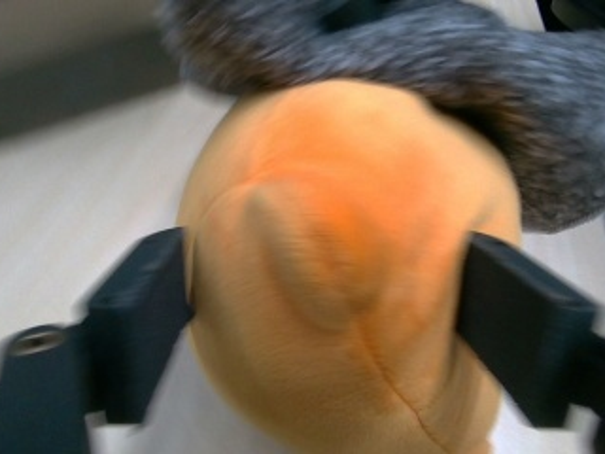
How much extra depth does the spot at pixel (x=422, y=101) have over the spot at pixel (x=513, y=366)? 34 millimeters
I want to know how far the spot at pixel (x=309, y=112) is from the camera. 92 millimeters
which is deeper the spot at pixel (x=570, y=27) or the spot at pixel (x=293, y=377) the spot at pixel (x=570, y=27)
Where along the depth axis is the spot at pixel (x=61, y=61), counting from the camera? 258 millimeters
I need the actual distance from the spot at pixel (x=309, y=112) to the spot at pixel (x=570, y=27), not the on-screen one. 301 millimeters
Could you tell me how far apart the spot at pixel (x=422, y=182) and the spot at pixel (x=422, y=101) really are? 31 millimeters
Check: the spot at pixel (x=422, y=182) nearer than 200 millimeters to camera? Answer yes or no. yes
Now find how far the spot at pixel (x=61, y=61) is from the spot at pixel (x=293, y=377). 270 millimeters
